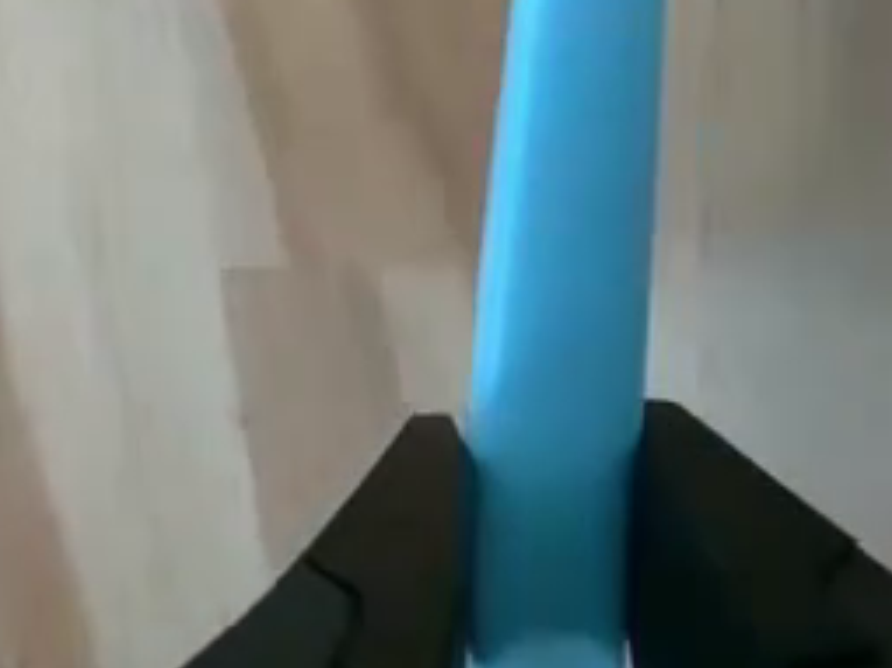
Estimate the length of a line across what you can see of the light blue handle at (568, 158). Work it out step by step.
Actual size ≈ 1.2 cm
Opposite edges: (495, 153), (655, 166)
Size in the image = √((655 - 495)² + (166 - 153)²) = 161 px
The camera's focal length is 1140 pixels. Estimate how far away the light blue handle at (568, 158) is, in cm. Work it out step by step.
Distance from the camera = focal length · actual size / size in the image = 1140 · 1.2 / 161 = 8.5 cm
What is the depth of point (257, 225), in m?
0.124
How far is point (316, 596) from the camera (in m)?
0.069
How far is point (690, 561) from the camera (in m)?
0.075
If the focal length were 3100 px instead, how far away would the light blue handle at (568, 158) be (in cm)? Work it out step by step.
Distance from the camera = focal length · actual size / size in the image = 3100 · 1.2 / 161 = 23.1 cm
